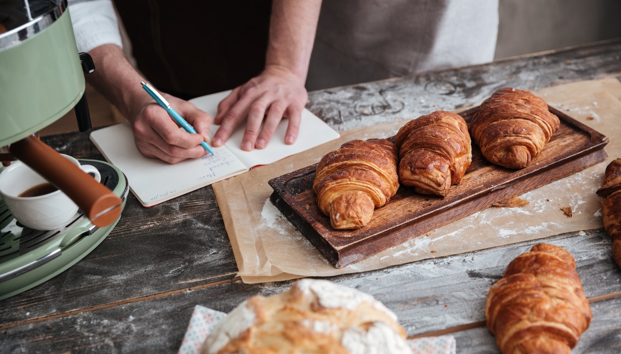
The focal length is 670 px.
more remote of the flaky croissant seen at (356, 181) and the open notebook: the open notebook
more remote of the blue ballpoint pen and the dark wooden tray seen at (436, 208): the blue ballpoint pen
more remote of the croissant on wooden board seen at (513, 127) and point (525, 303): the croissant on wooden board seen at (513, 127)
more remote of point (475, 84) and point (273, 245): point (475, 84)
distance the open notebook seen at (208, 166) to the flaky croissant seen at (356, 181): 24.2 cm
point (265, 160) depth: 90.5 cm
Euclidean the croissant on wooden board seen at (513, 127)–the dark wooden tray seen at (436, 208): 15.6 cm
